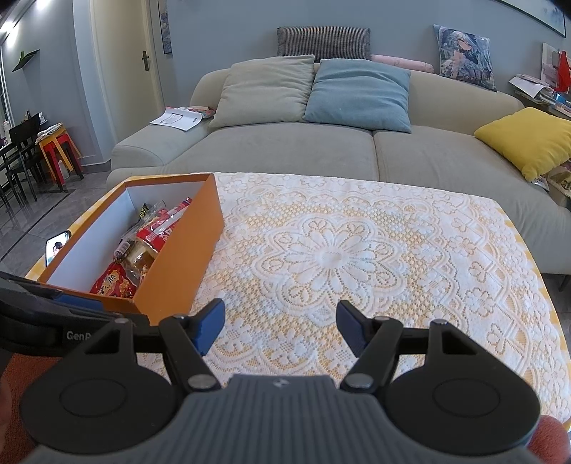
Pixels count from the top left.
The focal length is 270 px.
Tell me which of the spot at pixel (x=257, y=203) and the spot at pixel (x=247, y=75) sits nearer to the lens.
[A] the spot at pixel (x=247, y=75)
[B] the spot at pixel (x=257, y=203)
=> [B]
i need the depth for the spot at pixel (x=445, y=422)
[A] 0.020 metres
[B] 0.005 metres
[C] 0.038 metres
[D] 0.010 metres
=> [C]
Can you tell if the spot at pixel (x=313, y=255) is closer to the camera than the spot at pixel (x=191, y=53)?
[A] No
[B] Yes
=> [B]
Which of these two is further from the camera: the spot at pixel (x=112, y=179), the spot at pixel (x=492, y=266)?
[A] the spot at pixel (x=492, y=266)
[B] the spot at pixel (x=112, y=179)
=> [B]
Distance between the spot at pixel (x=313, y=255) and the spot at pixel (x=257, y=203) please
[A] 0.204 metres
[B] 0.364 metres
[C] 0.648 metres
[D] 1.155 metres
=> [A]
